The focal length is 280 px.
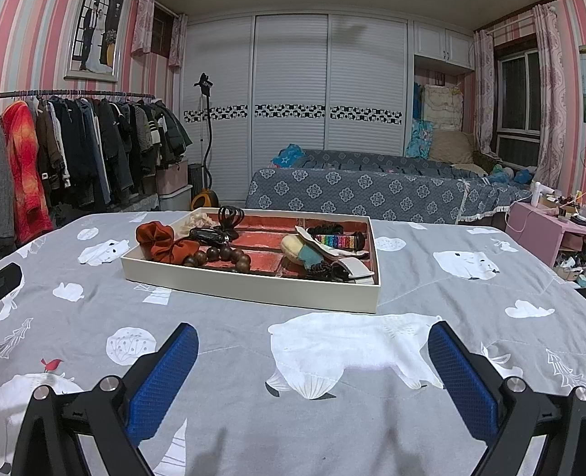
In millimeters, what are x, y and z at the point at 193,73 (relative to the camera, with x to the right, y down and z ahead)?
(-1347, -2187, 3107)

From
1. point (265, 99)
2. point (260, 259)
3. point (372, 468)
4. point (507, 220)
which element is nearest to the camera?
point (372, 468)

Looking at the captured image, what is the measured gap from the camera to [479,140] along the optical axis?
2.709 metres

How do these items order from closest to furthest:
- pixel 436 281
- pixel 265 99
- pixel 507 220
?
pixel 436 281 < pixel 507 220 < pixel 265 99

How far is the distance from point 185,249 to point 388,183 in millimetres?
1342

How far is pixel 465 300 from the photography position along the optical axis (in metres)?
0.280

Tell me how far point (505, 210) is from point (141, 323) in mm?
1928

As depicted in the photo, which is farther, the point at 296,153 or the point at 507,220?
the point at 296,153

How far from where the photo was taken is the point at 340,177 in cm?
149.8

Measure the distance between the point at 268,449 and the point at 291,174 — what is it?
145.4 centimetres

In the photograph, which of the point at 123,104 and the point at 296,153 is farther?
the point at 296,153

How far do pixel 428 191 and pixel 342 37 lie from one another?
2.597 m

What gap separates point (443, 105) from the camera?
3023 millimetres

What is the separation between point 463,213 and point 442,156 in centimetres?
203.0

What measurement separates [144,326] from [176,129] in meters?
2.568

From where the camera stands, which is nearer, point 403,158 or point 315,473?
point 315,473

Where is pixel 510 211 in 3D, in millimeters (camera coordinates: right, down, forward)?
(1390, -185, 1409)

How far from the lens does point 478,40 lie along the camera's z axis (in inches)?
87.80

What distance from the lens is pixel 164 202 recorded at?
8.836 feet

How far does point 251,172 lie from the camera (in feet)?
11.541

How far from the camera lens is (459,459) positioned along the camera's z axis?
0.111 m

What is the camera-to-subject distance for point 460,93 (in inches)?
115.17

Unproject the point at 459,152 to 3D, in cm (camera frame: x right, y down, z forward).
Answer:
(210.9, -112.0, 302.1)
